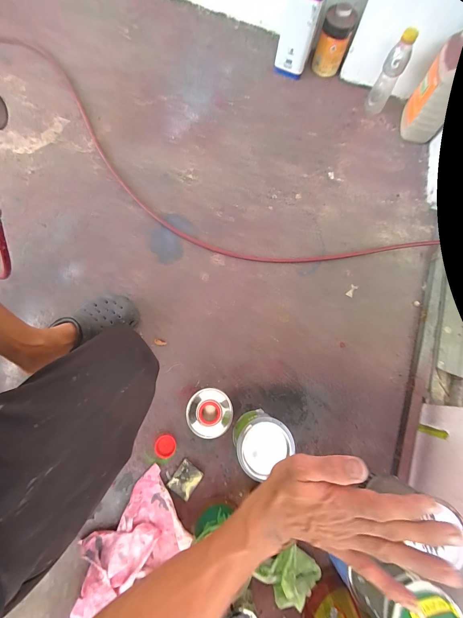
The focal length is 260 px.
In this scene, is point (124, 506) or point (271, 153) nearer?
point (124, 506)

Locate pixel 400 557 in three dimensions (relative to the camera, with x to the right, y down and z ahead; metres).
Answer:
(0.158, 0.233, 0.246)

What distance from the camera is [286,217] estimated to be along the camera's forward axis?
2.640 feet

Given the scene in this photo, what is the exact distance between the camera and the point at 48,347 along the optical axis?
20.84 inches

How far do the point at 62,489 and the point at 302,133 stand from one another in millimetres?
1142

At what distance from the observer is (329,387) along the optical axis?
670 millimetres

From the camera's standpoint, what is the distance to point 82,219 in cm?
72.8

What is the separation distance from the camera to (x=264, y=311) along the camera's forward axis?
711mm

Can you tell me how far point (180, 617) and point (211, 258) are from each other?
0.65m

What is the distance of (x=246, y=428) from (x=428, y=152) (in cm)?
112.5

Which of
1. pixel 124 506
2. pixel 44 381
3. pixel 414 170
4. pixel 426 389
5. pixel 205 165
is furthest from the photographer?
pixel 414 170

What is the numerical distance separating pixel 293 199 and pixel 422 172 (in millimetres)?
500

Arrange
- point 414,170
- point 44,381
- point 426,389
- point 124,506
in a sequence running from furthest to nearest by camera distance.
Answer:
point 414,170 > point 426,389 > point 124,506 > point 44,381

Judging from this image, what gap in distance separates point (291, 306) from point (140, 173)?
59.7cm

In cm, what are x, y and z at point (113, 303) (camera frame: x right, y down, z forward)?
(-28.4, -1.4, 63.0)

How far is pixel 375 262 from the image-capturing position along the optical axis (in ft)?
2.57

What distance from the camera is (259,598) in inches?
21.54

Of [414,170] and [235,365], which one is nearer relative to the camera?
[235,365]

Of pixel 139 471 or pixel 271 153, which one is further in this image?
pixel 271 153

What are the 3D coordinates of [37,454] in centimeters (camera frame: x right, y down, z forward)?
(-23.4, 17.6, 31.7)

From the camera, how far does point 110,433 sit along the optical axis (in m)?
0.37

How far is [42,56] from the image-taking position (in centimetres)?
91.1

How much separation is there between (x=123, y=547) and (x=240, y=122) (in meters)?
1.21
